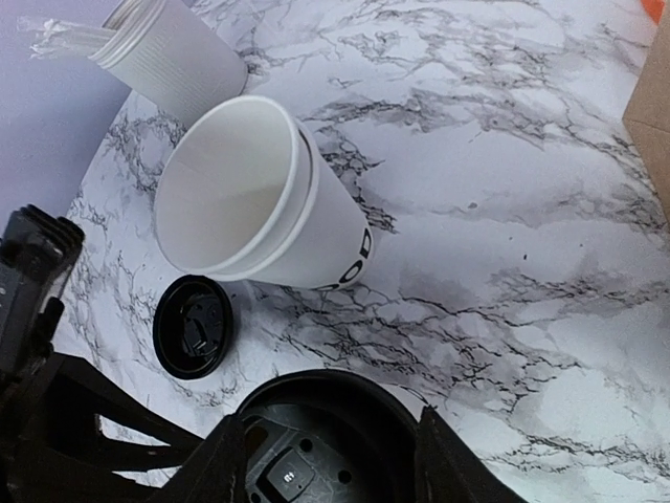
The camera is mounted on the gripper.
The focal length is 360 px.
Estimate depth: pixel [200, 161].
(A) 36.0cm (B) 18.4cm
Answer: B
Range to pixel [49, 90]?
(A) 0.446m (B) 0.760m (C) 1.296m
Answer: A
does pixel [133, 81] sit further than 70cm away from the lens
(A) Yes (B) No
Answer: B
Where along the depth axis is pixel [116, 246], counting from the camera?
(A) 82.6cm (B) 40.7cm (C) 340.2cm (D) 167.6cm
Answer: B
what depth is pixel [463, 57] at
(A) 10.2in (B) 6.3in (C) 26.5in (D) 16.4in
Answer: A
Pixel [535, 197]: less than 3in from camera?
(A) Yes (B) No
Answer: B
